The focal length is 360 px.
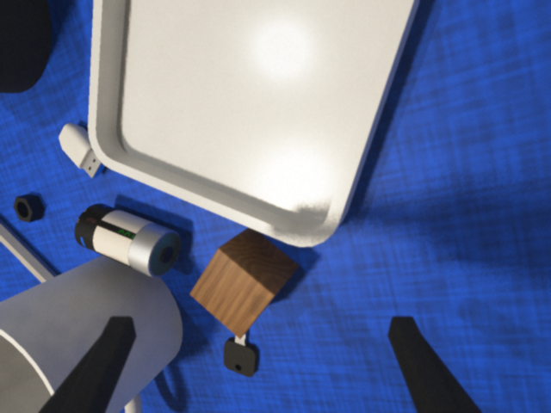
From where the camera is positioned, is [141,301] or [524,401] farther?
[141,301]

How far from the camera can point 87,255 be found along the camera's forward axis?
23.1cm

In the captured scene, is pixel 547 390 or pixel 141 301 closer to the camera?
pixel 547 390

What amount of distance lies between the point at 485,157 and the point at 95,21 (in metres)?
0.174

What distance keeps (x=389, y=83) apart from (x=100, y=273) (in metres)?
0.171

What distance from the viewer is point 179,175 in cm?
18.2

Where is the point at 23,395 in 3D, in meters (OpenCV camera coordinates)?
(-0.139, 0.104, 0.197)

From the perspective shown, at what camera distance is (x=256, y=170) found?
6.47 inches

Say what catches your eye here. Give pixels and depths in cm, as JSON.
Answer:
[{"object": "tray", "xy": [245, 102], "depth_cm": 15.8}, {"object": "key", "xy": [240, 356], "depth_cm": 19.7}, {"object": "pencil", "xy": [25, 254], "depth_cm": 24.6}, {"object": "battery", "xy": [128, 239], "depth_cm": 17.9}, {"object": "plug", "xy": [80, 149], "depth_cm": 19.6}, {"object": "mug", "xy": [75, 323], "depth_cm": 16.3}]

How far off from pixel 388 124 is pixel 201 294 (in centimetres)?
10.7

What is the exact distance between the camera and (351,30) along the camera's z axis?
0.134 metres

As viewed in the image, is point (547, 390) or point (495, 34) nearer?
point (495, 34)

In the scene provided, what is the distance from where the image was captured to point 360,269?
160 millimetres

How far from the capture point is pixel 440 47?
12.7cm

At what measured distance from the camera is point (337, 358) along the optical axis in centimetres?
17.7

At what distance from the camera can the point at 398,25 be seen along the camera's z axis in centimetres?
11.6

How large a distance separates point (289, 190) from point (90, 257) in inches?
5.86

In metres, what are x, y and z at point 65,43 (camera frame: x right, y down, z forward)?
(-0.113, -0.088, 0.193)
